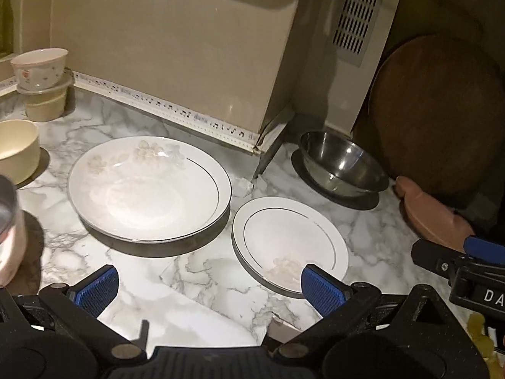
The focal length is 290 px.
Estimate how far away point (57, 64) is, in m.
0.407
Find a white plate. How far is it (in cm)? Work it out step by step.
Position in the image: (136, 189)
Edges: (67, 189), (231, 189)
Size in pixels = 231 − 67 = 164 px
Physical size ≈ 19.8 cm
Depth = focal length × physical size ÷ size in pixels = 290 × 19.8 ÷ 164 = 35.0 cm
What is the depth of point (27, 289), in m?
0.232
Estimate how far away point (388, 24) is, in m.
0.397
